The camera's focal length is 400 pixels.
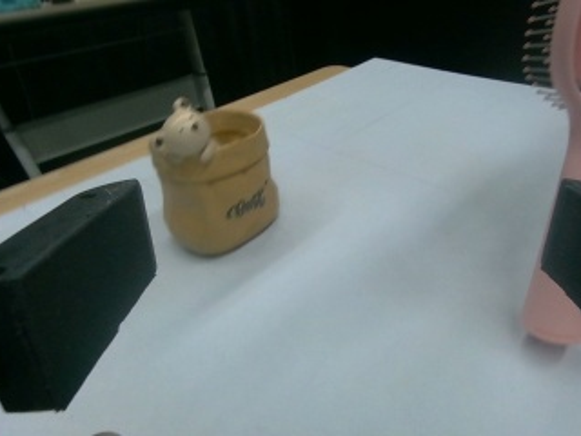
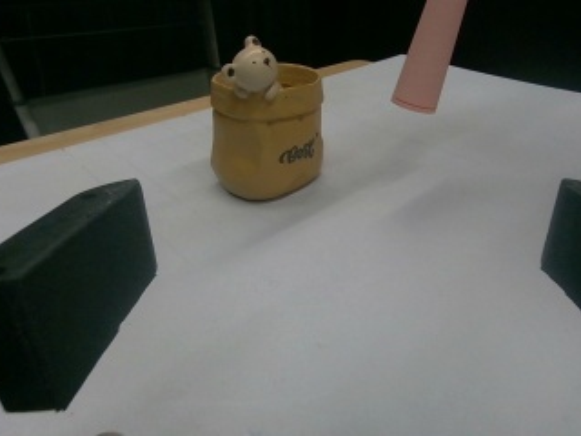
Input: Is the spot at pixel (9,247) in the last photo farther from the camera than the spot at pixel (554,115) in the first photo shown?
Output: no
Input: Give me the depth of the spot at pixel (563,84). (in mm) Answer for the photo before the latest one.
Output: 139
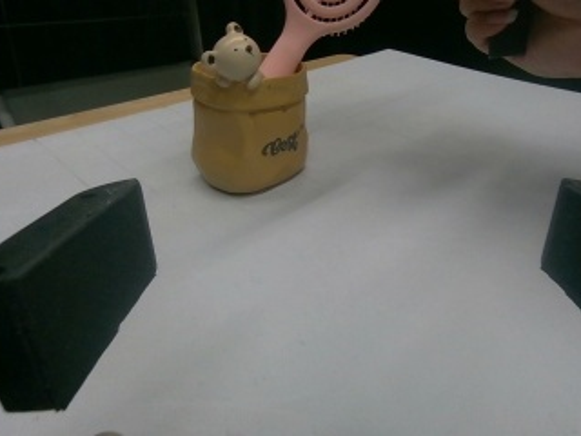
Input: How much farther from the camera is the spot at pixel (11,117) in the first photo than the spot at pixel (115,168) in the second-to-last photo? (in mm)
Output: 1147
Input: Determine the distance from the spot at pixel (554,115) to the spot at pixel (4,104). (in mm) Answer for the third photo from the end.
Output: 1675
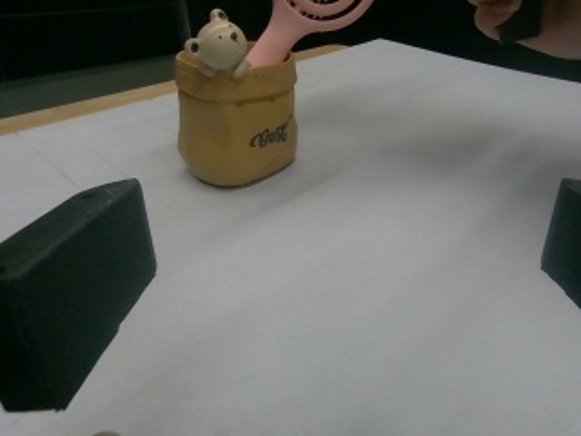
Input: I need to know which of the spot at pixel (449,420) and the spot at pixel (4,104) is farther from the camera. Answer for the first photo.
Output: spot at pixel (4,104)
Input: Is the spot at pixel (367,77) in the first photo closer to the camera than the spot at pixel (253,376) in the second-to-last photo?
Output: no
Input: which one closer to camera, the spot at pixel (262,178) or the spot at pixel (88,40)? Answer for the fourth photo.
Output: spot at pixel (262,178)
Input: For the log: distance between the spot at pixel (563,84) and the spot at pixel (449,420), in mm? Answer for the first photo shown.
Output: 149
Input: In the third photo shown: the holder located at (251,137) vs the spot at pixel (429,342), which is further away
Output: holder located at (251,137)
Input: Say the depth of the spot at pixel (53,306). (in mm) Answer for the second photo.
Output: 64
